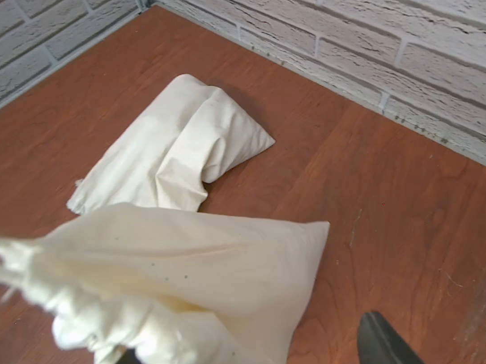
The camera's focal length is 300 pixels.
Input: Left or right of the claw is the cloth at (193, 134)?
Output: Left
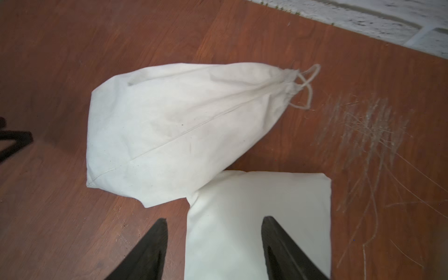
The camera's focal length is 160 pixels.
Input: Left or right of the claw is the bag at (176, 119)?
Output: Left
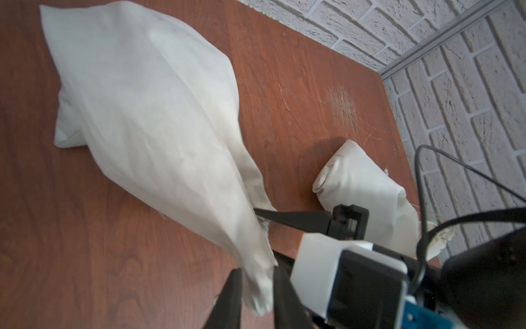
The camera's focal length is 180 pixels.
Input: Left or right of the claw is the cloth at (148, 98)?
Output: Left
